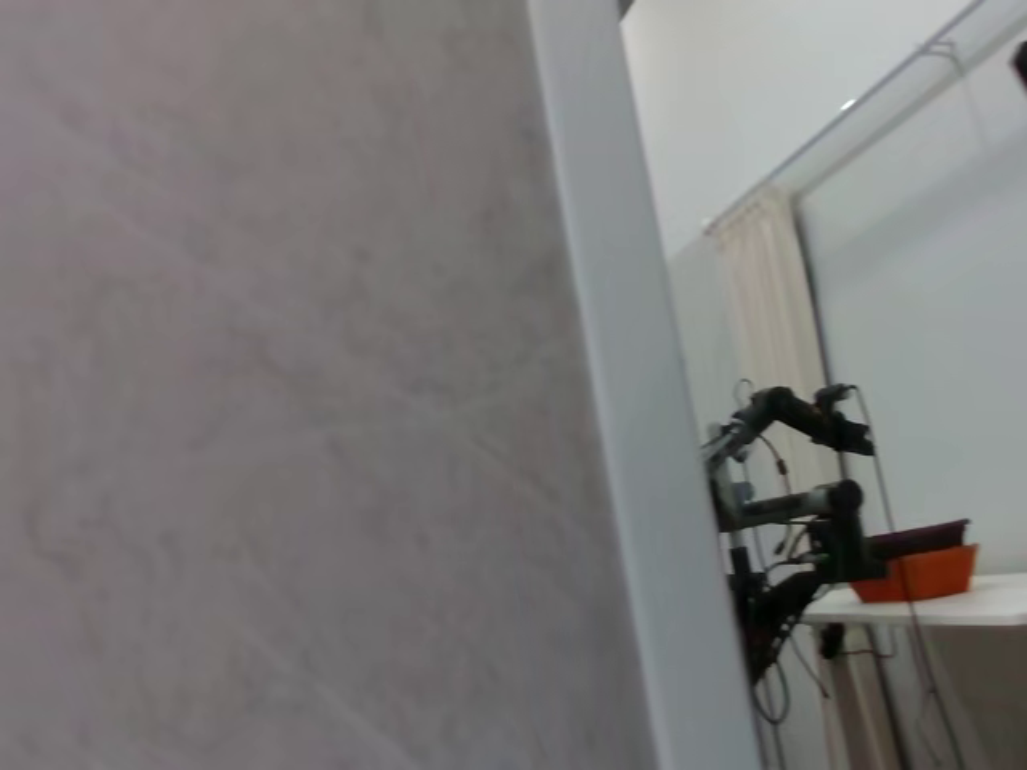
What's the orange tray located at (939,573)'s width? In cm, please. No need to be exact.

About 10 cm.

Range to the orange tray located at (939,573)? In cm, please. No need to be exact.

About 215 cm.

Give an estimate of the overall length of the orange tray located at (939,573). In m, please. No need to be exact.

About 0.29 m.

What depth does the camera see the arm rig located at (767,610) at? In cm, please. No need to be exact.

About 184 cm.

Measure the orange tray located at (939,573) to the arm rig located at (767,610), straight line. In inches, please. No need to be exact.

About 21 in.

